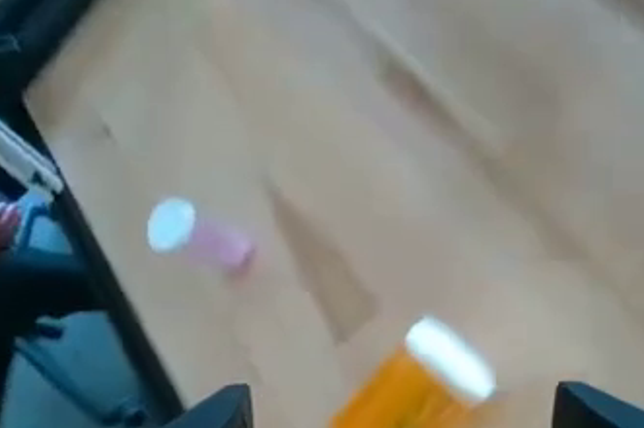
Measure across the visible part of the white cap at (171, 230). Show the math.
Physical size ≈ 2.8 cm
Endpoints: (171, 199), (171, 251)
Apparent size = 251 - 199 = 52 px
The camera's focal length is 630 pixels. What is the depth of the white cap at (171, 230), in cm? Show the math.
Distance = focal length * physical size / apparent size = 630 * 2.8 / 52 = 33.9 cm
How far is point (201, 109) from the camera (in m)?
0.414
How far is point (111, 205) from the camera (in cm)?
43.7
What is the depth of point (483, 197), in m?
0.316
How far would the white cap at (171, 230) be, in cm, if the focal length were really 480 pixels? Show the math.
Distance = focal length * physical size / apparent size = 480 * 2.8 / 52 = 25.8 cm
